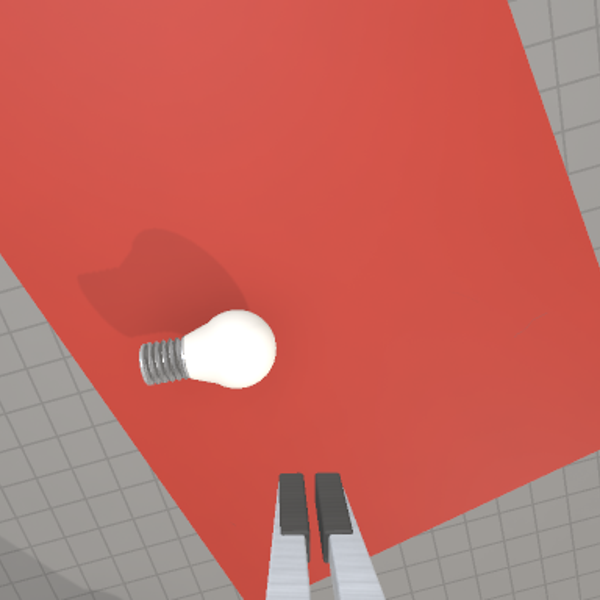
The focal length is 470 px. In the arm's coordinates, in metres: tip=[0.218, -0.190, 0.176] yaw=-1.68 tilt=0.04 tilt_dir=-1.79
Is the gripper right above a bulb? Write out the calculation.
Bulb: pixel (214, 352)
Where the gripper would land: (278, 316)
Gap right in the picture ~ -0.037 m
Gap up in the picture ~ -0.007 m
Picture right, in the arm's axes = (cos(yaw), sin(yaw)) = (cos(-1.68), sin(-1.68)) = (-0.109, -0.994)
Picture up, in the arm's axes = (-sin(yaw), cos(yaw)) = (0.994, -0.109)
Move = gap right * picture right + gap up * picture up = -0.037 * (-0.109, -0.994) + (-0.007) * (0.994, -0.109) = (-0.003, 0.038) m
Target = tip + move = (0.218, -0.190) + (-0.003, 0.038) = (0.215, -0.152) m
Distance to move = sqrt((-0.003)**2 + 0.038**2) = 0.038 m
Lined up (within 0.02 m)? 0.038 >= 0.02, so no
